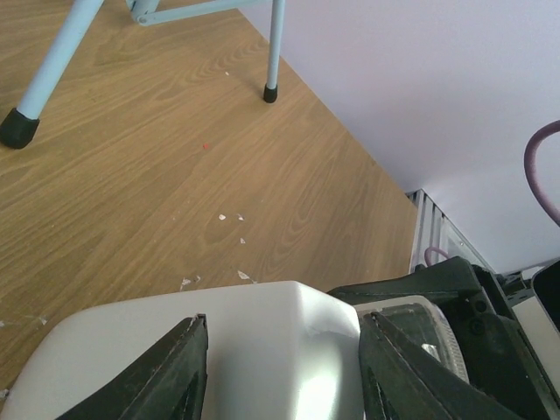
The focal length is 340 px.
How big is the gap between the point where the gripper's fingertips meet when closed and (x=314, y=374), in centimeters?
1.6

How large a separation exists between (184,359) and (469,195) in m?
0.700

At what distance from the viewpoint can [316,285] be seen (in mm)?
385

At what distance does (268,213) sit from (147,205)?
136 mm

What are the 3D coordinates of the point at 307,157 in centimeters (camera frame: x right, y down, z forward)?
(4.1, -7.9, 48.8)

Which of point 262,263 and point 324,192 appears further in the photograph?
point 324,192

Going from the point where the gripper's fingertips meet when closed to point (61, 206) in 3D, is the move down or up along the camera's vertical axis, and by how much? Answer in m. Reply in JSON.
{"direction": "up", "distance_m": 0.039}

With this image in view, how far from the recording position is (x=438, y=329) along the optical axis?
112 millimetres

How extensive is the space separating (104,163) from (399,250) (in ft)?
1.408

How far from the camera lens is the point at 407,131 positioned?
0.622m

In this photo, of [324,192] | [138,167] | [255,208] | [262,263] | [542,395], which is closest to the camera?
[542,395]

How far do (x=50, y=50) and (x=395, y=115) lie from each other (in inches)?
20.98

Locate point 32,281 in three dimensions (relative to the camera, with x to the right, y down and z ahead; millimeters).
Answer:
(-160, 44, 221)

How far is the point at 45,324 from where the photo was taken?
0.705 ft

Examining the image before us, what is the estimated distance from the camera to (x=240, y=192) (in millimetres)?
375

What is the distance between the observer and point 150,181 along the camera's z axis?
0.309 metres

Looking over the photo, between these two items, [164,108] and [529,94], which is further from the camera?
[529,94]

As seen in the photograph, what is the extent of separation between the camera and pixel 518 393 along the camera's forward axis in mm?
142

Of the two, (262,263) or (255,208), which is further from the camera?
(255,208)

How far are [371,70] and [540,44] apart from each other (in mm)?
235

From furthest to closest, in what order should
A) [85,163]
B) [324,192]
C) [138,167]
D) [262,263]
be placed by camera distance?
[324,192] → [262,263] → [138,167] → [85,163]

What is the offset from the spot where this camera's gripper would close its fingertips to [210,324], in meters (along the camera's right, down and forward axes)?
(-0.022, 0.001, 0.013)

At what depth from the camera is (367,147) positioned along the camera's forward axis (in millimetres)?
667

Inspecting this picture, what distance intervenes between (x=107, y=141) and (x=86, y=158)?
2.8 cm

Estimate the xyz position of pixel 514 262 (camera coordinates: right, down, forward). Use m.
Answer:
(0.486, 0.100, 0.702)

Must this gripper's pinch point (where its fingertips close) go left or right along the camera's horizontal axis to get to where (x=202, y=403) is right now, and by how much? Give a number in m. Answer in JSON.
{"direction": "left", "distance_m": 0.021}

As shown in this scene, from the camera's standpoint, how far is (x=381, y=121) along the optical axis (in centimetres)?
62.7
